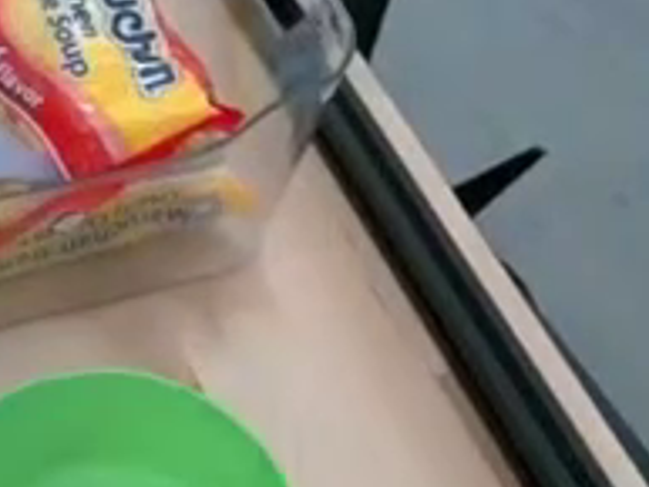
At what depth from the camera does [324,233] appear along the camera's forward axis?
0.465 meters

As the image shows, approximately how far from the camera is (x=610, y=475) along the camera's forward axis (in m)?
0.402

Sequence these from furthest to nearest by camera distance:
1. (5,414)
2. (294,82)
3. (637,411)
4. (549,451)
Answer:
(637,411), (549,451), (294,82), (5,414)

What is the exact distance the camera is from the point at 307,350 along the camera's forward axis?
16.78 inches

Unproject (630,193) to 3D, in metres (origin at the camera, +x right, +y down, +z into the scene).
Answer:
(0.470, -0.072, 1.831)

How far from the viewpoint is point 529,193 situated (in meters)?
1.782

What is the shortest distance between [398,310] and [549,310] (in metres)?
1.227

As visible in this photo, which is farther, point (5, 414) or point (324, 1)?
point (324, 1)

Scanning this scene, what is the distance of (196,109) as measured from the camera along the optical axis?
1.211ft

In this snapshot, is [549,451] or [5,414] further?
[549,451]

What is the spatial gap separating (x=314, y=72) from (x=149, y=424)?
0.130 metres

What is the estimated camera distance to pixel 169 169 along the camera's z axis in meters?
0.369

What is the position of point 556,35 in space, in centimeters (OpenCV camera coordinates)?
(39.1, -35.5, 204.3)

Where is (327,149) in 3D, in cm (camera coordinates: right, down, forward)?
(0.0, -4.0, 49.4)

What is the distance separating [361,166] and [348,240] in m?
0.032

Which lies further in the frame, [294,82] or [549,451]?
[549,451]

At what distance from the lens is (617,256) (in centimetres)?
173.5

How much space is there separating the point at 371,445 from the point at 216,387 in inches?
2.40

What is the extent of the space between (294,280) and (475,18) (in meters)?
1.652

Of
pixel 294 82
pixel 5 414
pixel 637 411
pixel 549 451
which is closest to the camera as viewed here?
pixel 5 414

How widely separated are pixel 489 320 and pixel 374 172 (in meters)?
0.084

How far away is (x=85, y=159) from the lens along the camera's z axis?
1.171ft

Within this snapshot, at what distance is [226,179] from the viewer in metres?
0.396
